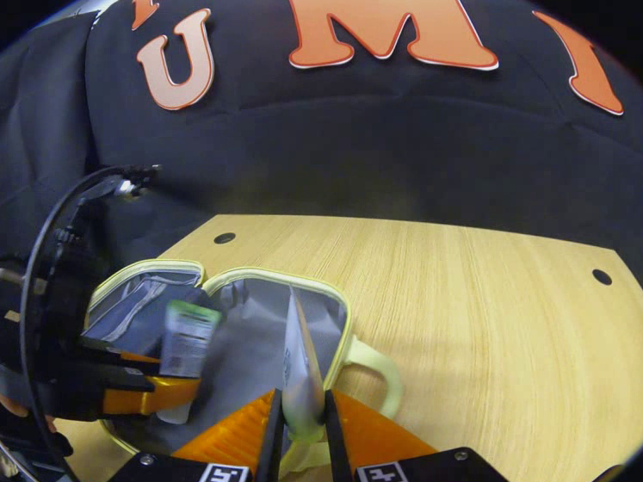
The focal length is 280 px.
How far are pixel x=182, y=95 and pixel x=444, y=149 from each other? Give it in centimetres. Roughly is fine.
57

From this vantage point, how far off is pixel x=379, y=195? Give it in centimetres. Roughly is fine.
60

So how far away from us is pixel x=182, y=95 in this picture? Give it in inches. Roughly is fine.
21

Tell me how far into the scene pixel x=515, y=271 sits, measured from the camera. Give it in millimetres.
422

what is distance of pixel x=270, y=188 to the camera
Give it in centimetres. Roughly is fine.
67

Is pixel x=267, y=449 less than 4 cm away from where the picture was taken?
nope

